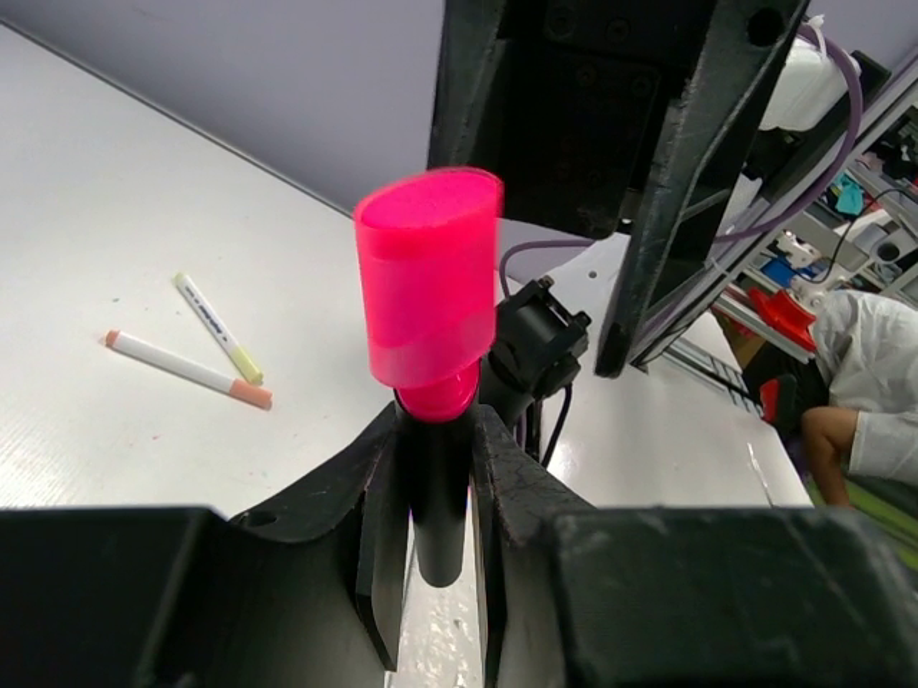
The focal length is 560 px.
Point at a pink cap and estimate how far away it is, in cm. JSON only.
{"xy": [428, 225], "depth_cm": 8.0}
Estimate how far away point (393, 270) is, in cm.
8.4
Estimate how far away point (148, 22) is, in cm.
65.4
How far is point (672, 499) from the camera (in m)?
0.654
